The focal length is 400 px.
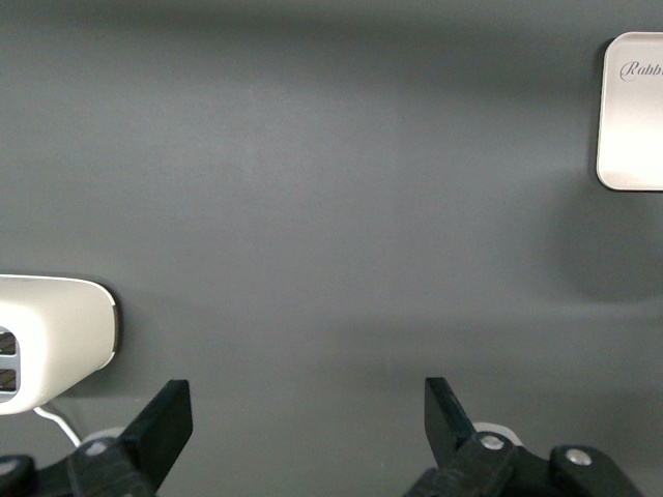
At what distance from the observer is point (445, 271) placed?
0.598 metres

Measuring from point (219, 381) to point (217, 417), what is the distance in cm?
5.8

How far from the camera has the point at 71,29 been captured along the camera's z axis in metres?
0.557

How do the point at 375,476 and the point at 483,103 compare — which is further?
the point at 375,476

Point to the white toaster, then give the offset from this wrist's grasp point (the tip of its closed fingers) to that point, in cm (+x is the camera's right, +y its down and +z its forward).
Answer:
(51, 337), offset (-30.4, 3.1, 27.7)

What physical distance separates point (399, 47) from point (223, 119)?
272 millimetres

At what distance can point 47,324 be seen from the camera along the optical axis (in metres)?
0.438

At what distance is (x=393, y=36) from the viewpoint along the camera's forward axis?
0.567m

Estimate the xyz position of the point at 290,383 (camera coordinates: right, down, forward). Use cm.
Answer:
(-6.7, 19.8, 60.8)

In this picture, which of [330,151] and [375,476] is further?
[375,476]

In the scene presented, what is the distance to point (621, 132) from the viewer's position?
58.3cm

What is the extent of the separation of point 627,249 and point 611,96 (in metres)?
0.226

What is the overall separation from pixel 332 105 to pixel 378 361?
38.5 cm

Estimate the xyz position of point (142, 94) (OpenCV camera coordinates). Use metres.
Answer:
(-0.273, -0.225, 0.567)

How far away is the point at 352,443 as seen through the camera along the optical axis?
2.031 feet

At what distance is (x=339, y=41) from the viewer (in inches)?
22.30

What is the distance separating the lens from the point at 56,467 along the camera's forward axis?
0.350 feet
